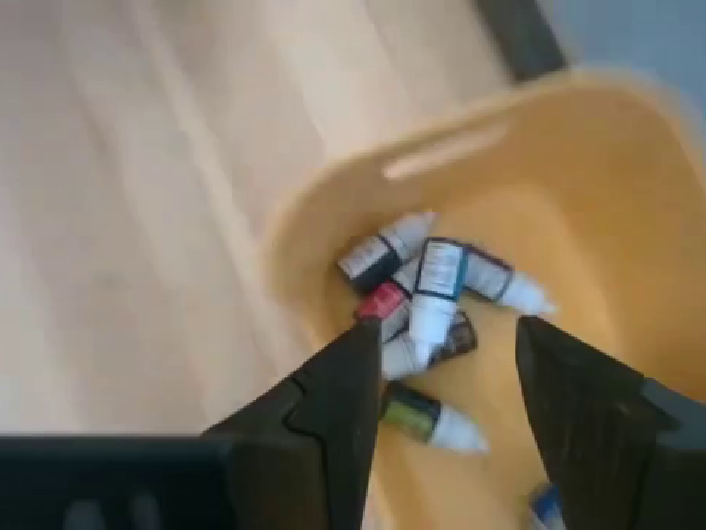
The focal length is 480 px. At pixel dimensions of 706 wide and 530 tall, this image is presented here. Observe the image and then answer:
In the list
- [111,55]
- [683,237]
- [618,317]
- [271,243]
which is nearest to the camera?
[271,243]

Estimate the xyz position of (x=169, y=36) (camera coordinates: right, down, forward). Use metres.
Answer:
(-0.082, -0.103, 0.222)

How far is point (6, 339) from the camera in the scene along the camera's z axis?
209 mm

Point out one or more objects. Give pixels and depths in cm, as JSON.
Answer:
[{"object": "bin", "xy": [633, 221], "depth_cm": 18.3}]

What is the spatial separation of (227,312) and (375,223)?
74 millimetres

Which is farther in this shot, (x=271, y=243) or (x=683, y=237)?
(x=683, y=237)

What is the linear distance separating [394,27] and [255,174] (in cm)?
9.5

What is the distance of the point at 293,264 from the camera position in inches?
6.02

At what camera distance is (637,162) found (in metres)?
0.168

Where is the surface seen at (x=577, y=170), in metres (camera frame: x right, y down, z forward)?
(0.094, -0.040, 0.191)

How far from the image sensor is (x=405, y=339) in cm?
19.1

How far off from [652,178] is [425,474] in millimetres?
147

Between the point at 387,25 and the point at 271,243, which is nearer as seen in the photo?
the point at 271,243

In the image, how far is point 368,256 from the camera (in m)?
0.192

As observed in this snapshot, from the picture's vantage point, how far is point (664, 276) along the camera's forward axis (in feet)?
0.584

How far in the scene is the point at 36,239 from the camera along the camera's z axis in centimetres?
21.3

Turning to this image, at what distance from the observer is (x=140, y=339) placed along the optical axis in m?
0.208

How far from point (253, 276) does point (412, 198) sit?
7.6cm
